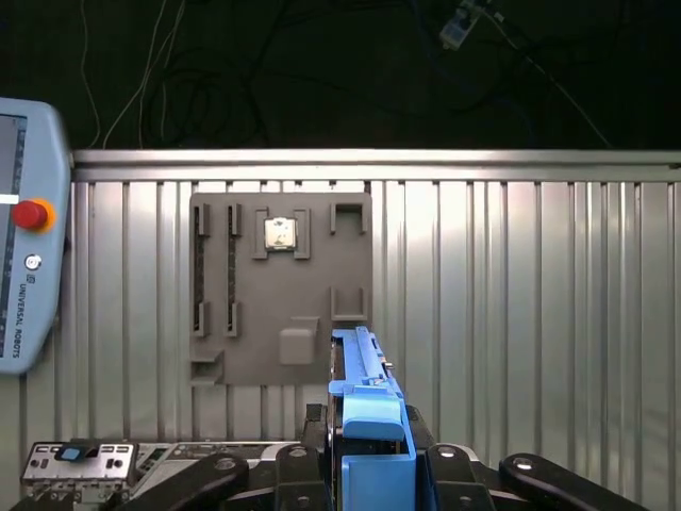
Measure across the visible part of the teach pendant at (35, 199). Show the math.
Real size ~ 28.0 cm
Endpoints: (35, 101), (35, 360)
Size in pixels = 360 - 101 = 259 px
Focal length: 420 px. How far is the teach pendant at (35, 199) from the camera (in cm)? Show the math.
Distance from the camera = focal length * real size / size in pixels = 420 * 28.0 / 259 = 45.4 cm
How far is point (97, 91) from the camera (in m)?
1.329
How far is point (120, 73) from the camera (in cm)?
132.9
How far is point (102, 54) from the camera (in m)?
1.329
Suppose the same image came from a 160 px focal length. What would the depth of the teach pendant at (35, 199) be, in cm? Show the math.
Distance from the camera = focal length * real size / size in pixels = 160 * 28.0 / 259 = 17.3 cm
